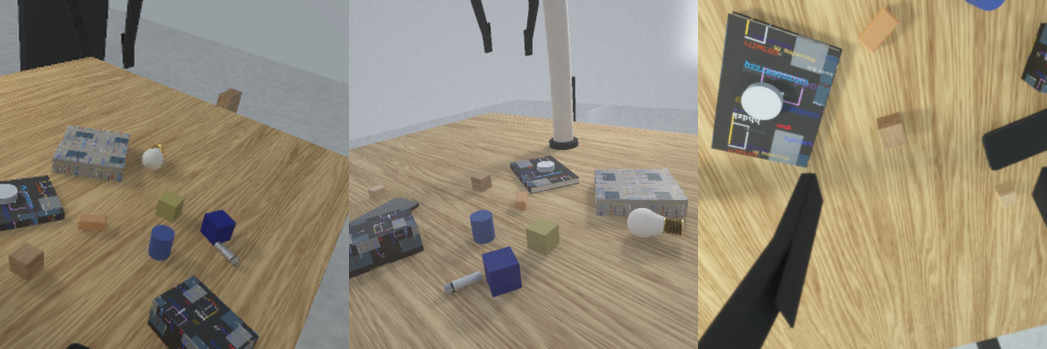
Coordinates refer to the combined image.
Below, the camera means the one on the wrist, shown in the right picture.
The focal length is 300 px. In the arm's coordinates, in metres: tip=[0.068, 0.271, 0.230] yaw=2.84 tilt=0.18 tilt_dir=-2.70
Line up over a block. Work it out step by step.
Block: at (878, 29)
Where the gripper would land: (875, 27)
Offset right in the picture ≈ 0.003 m
Offset up in the picture ≈ -0.002 m
Picture right, in the arm's axes = (cos(yaw), sin(yaw)) = (cos(2.84), sin(2.84)) = (-0.955, 0.297)
Picture up, in the arm's axes = (-sin(yaw), cos(yaw)) = (-0.297, -0.955)
Move = offset right × picture right + offset up × picture up = 0.003 × (-0.955, 0.297) + (-0.002) × (-0.297, -0.955) = (-0.002, 0.003) m
New position = tip + move = (0.068, 0.271) + (-0.002, 0.003) = (0.066, 0.274) m
Length of the move = √((-0.002)² + 0.003²) = 0.004 m
Lined up before the move (within 0.02 m)? 0.004 < 0.02, so yes
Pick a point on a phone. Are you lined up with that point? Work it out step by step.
Phone: at (1033, 133)
Where the gripper would land: (875, 27)
Offset right in the picture ≈ 0.231 m
Offset up in the picture ≈ -0.169 m
Picture right, in the arm's axes = (cos(yaw), sin(yaw)) = (cos(2.84), sin(2.84)) = (-0.955, 0.297)
Picture up, in the arm's axes = (-sin(yaw), cos(yaw)) = (-0.297, -0.955)
Move = offset right × picture right + offset up × picture up = 0.231 × (-0.955, 0.297) + (-0.169) × (-0.297, -0.955) = (-0.170, 0.230) m
New position = tip + move = (0.068, 0.271) + (-0.170, 0.230) = (-0.102, 0.501) m
Length of the move = √((-0.170)² + 0.230²) = 0.286 m
Lined up (within 0.02 m)? 0.286 ≥ 0.02, so no
